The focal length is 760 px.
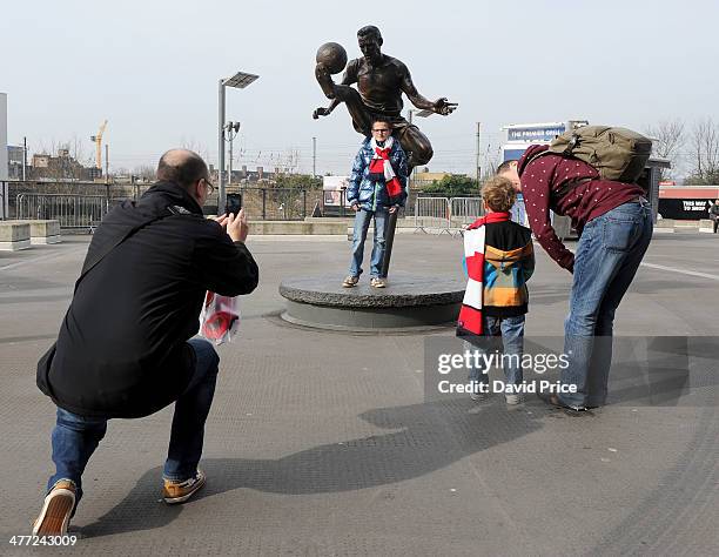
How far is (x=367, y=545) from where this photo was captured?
9.49 ft

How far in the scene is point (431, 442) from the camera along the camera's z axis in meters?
4.12

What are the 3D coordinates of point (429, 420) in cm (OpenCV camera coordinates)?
(42, 85, 453)

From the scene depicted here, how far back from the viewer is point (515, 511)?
3.21 meters

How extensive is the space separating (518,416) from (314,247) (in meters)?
15.2

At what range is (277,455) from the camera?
3912mm

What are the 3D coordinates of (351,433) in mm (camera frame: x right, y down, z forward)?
(-43, 875, 4285)

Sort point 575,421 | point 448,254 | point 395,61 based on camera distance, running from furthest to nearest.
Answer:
point 448,254 > point 395,61 > point 575,421

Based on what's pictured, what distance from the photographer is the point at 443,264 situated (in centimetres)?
1462

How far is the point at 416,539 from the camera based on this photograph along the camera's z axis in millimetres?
2945

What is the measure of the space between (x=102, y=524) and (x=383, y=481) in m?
1.26

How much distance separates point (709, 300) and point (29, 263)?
1149 cm

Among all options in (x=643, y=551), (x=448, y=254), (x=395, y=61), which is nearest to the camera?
(x=643, y=551)

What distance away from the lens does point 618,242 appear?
4.45m

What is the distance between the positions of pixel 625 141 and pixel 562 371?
1486mm

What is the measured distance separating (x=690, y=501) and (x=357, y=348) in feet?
11.4

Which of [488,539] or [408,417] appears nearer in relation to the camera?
[488,539]

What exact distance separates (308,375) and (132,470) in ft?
6.78

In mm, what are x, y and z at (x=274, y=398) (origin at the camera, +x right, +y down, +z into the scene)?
(-560, 791, 4969)

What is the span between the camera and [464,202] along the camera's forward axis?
32438mm

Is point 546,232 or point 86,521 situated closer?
point 86,521

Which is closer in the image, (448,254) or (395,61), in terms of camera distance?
(395,61)

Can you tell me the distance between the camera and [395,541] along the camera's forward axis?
9.62 ft
